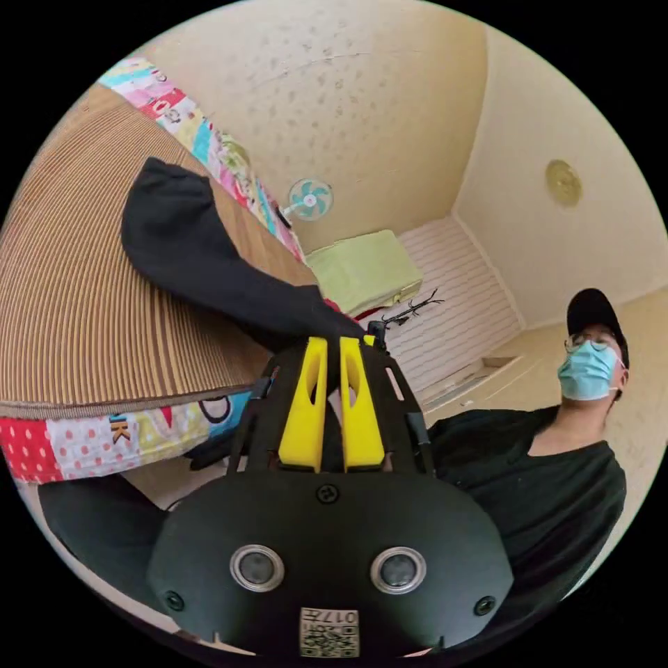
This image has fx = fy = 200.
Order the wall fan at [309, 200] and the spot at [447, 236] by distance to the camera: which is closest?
The wall fan at [309, 200].
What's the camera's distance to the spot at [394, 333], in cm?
Approx. 286 cm.
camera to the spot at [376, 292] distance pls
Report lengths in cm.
Approx. 259 cm.
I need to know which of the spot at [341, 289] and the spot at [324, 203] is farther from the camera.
The spot at [341, 289].
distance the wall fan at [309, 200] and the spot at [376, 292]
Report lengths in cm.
Approx. 147 cm.
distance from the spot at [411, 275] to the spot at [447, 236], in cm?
Approx. 144 cm.
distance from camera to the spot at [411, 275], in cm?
Approx. 256 cm.
